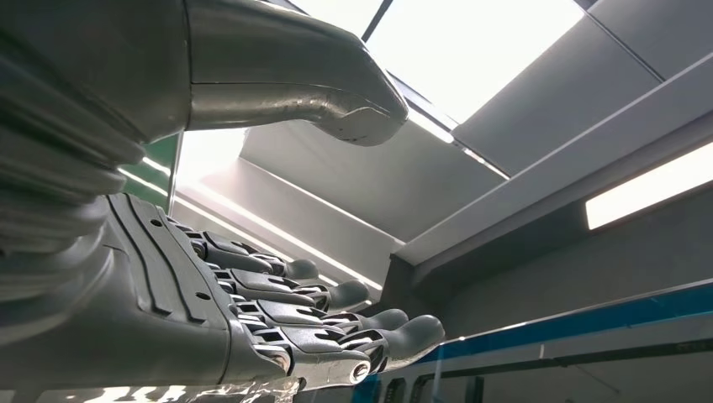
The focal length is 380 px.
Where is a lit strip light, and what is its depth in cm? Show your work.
Location: (647, 189)
Opposite edges: (645, 173), (658, 202)
Span in pixels = √((658 − 645)² + (202 − 173)²) = 32 px
Real span ≈ 14.7 cm
Distance from the camera = focal length × real span ÷ span in pixels = 380 × 14.7 ÷ 32 = 174.6 cm
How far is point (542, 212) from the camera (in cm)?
317.2
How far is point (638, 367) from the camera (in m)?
2.282
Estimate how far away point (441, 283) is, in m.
4.508
